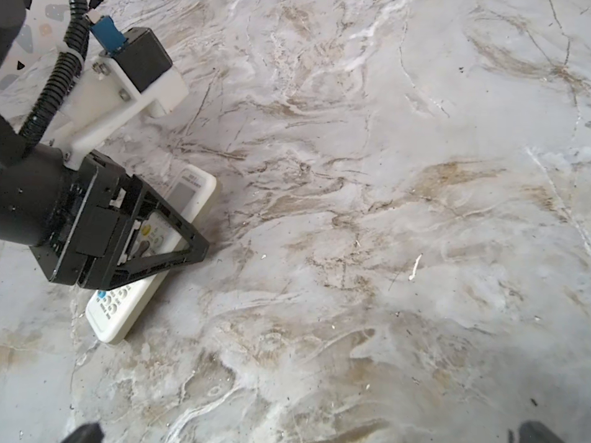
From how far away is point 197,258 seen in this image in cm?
31.4

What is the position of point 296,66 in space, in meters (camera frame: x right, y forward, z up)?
(0.001, 0.422, 0.149)

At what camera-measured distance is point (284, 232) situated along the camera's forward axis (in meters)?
0.320

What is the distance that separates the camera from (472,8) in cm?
38.7

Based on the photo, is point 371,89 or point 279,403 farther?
point 371,89

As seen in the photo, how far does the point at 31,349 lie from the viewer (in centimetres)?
33.9

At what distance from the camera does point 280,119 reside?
38.8 centimetres

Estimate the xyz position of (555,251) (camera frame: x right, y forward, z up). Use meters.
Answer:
(0.159, 0.251, -0.017)

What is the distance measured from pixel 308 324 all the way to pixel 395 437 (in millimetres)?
81

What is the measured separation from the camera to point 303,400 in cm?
25.4

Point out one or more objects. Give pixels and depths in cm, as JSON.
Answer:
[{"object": "marble counter", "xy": [563, 161], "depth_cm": 28.0}, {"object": "blue plug", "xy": [109, 32], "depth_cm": 25.1}, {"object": "white printed bracket", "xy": [136, 97], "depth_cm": 26.3}, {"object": "white remote control", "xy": [117, 306], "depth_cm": 30.3}]

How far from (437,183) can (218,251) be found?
0.566ft

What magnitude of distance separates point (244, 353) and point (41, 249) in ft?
0.447

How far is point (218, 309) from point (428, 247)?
0.497ft

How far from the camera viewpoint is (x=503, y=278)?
0.253 m

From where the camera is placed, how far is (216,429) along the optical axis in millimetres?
262

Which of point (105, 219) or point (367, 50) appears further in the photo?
point (367, 50)

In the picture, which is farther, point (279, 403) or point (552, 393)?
point (279, 403)
